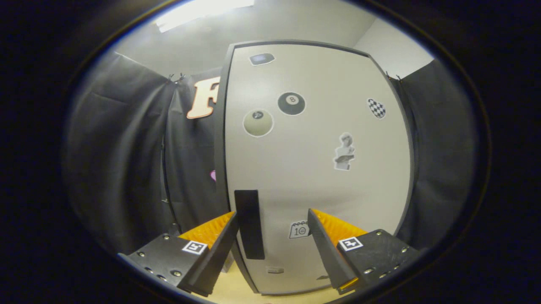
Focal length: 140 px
### What depth does the camera see the point at <225, 189> at?
Looks like 17.6 cm.

### Quick one: depth of the point at <321, 141>?
It's about 19.1 cm away.

### I'm checking: the point at <323, 99> further than 10 cm from the camera?
yes

### Please tell me the depth of the point at <302, 253> as seen from the camera.
Approximately 17.9 cm.

### the point at <365, 188> further from lens than the point at <203, 208>
no

